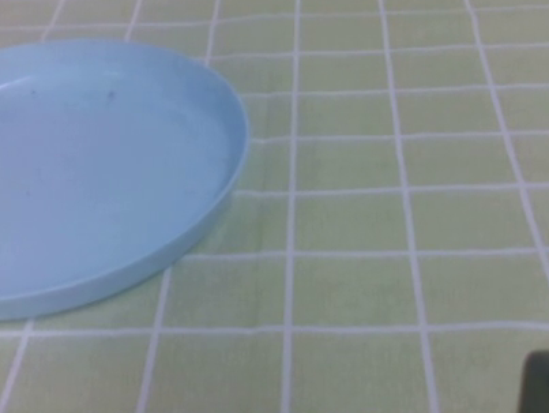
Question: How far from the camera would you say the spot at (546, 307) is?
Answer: 322 mm from the camera.

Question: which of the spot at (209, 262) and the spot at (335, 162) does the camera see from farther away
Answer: I'd go with the spot at (335, 162).

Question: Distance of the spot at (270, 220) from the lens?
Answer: Approximately 374 mm.

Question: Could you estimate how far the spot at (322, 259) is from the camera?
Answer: Somewhere near 351 mm.

